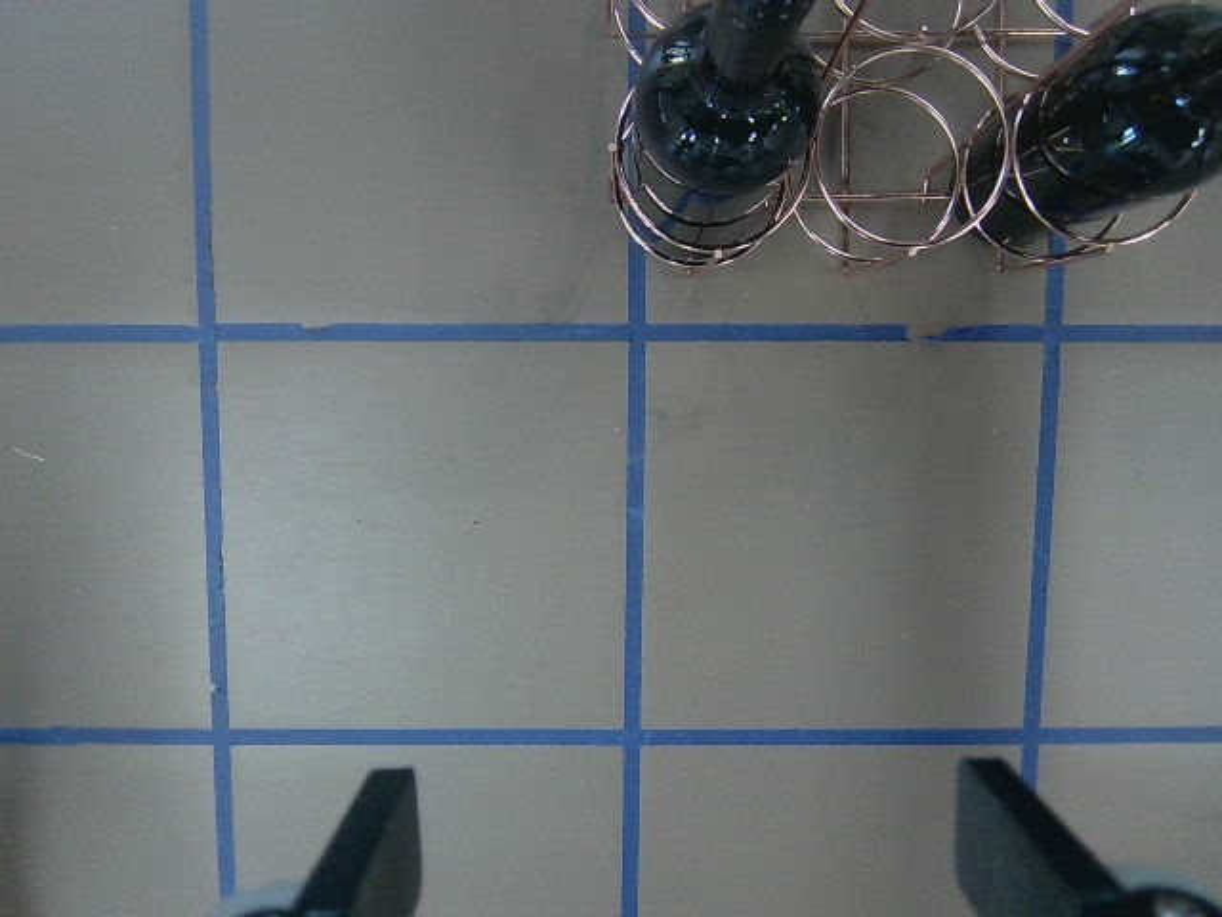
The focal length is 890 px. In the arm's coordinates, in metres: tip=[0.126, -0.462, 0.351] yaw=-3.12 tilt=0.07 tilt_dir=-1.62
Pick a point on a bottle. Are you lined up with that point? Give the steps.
Bottle: at (728, 85)
Where the gripper would land: (635, 533)
Gap right in the picture ≈ 0.031 m
Gap up in the picture ≈ 0.182 m
Picture right, in the arm's axes = (cos(yaw), sin(yaw)) = (cos(-3.12), sin(-3.12)) = (-1.000, -0.022)
Picture up, in the arm's axes = (-sin(yaw), cos(yaw)) = (0.022, -1.000)
Move = gap right × picture right + gap up × picture up = 0.031 × (-1.000, -0.022) + 0.182 × (0.022, -1.000) = (-0.027, -0.183) m
New position = tip + move = (0.126, -0.462) + (-0.027, -0.183) = (0.099, -0.645) m
Length of the move = √((-0.027)² + (-0.183)²) = 0.185 m
Lined up (within 0.02 m)? 0.185 ≥ 0.02, so no
